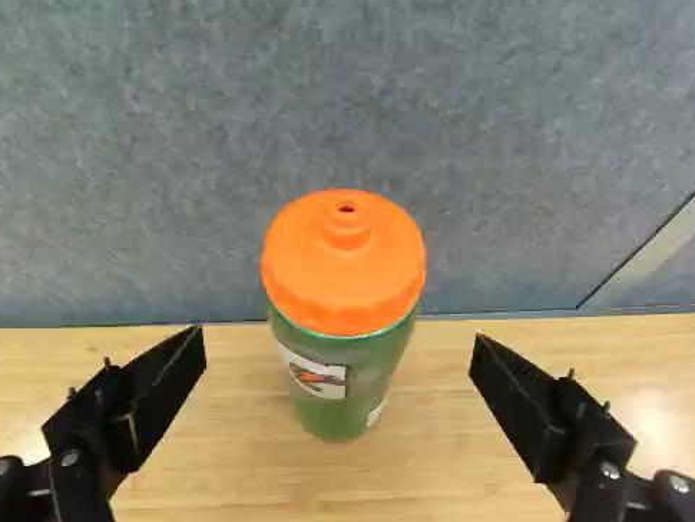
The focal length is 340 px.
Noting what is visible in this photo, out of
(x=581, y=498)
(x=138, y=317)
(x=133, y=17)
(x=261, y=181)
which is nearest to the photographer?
(x=581, y=498)

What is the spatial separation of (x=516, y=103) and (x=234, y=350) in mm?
296

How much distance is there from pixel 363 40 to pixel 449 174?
4.24 inches

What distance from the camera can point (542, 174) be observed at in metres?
0.25

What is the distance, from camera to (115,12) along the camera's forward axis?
6.24 inches

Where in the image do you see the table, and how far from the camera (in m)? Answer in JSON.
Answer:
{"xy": [224, 491], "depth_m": 0.250}

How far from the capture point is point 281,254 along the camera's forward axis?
0.437 feet

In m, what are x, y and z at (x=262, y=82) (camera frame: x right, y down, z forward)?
(-0.047, -0.099, 0.190)

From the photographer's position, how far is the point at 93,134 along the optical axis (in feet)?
0.67

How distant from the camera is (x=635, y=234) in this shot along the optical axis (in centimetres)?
30.9

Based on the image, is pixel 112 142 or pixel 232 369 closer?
pixel 112 142

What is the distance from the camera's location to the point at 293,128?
21.1cm

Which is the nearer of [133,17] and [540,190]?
[133,17]

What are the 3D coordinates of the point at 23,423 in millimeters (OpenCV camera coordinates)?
(-268, 135, 268)

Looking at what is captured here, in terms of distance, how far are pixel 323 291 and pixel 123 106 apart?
6.74 inches

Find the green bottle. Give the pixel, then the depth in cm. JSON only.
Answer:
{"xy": [351, 382], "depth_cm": 16.6}

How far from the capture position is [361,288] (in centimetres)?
12.5

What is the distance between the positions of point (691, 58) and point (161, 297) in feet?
1.43

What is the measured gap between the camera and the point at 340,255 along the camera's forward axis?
12.8 centimetres
